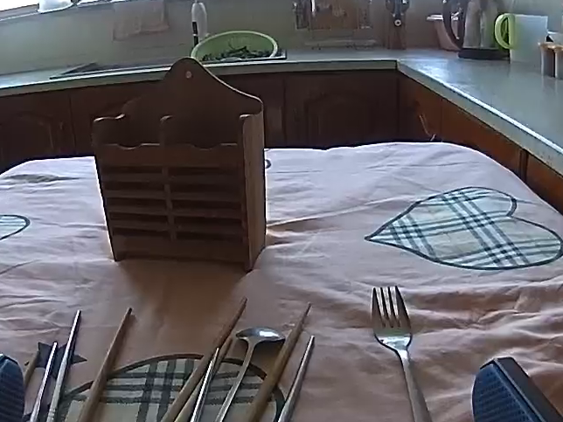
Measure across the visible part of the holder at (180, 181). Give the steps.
True size: about 18.8 cm
Edges: (176, 61), (181, 261)
Size in the image = sqrt((181 - 176)^2 + (261 - 61)^2) = 200 px
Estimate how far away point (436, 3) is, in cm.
221.8
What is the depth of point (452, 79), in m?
1.179
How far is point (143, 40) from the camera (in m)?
2.444
